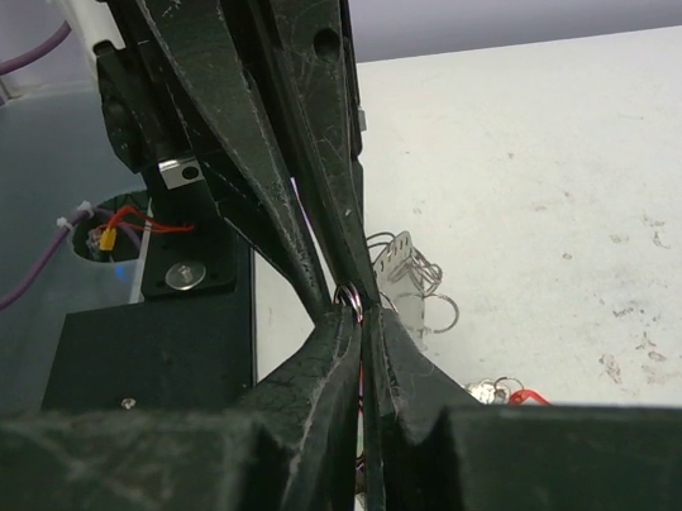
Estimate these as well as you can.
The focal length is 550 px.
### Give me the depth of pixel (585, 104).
About 56.5 centimeters

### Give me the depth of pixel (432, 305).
About 39.2 centimeters

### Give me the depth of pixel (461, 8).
About 68.0 centimeters

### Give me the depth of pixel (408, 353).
About 10.6 centimeters

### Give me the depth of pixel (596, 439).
About 3.2 centimeters

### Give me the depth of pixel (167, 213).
About 45.9 centimeters

